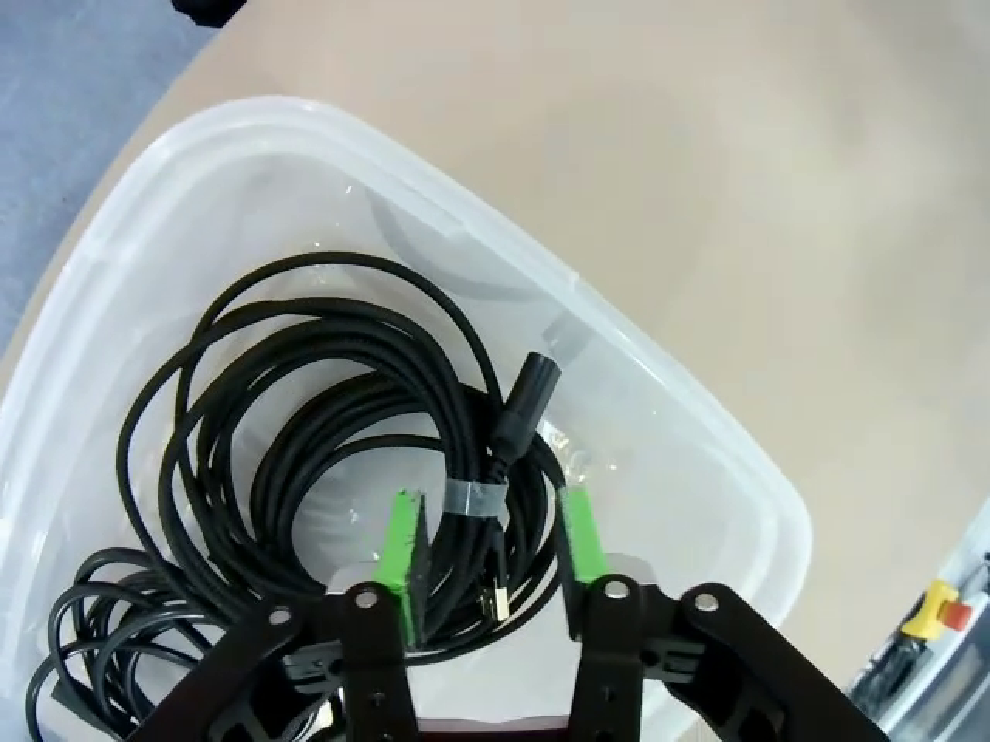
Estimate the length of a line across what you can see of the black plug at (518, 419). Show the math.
True size ≈ 4.1 cm
Endpoints: (496, 469), (547, 358)
Size in the image = sqrt((547 - 496)^2 + (469 - 358)^2) = 122 px
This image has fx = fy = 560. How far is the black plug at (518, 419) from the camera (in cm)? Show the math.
Distance from the camera = focal length * true size / size in the image = 560 * 4.1 / 122 = 18.8 cm
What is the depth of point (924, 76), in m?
0.243
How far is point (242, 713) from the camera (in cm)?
7.7
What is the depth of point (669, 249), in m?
0.237
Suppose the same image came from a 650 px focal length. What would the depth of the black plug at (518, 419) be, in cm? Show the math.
Distance from the camera = focal length * true size / size in the image = 650 * 4.1 / 122 = 21.8 cm
